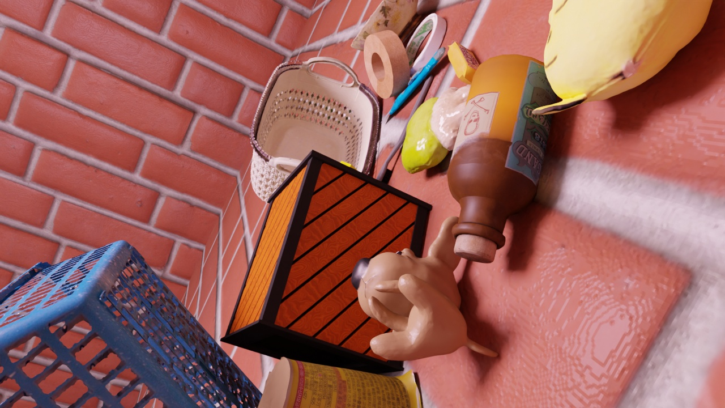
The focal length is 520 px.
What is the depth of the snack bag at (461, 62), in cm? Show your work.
Endpoints: (452, 43), (471, 83)
Real size ~ 4.9 cm
Apparent size = sqrt((471 - 452)**2 + (83 - 43)**2) = 44 px
Depth = focal length * real size / apparent size = 520 * 4.9 / 44 = 57.9 cm
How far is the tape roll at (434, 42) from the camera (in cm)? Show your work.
Endpoints: (445, 20), (409, 63)
Real size ~ 8.1 cm
Apparent size = sqrt((445 - 409)**2 + (63 - 20)**2) = 56 px
Depth = focal length * real size / apparent size = 520 * 8.1 / 56 = 75.2 cm
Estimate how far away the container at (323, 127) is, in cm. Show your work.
Endpoints: (341, 61), (261, 200)
Real size ~ 24.9 cm
Apparent size = sqrt((341 - 261)**2 + (200 - 61)**2) = 160 px
Depth = focal length * real size / apparent size = 520 * 24.9 / 160 = 80.9 cm
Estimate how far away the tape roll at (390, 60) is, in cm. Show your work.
Endpoints: (387, 29), (387, 98)
Real size ~ 10.0 cm
Apparent size = 98 - 29 = 69 px
Depth = focal length * real size / apparent size = 520 * 10.0 / 69 = 75.4 cm
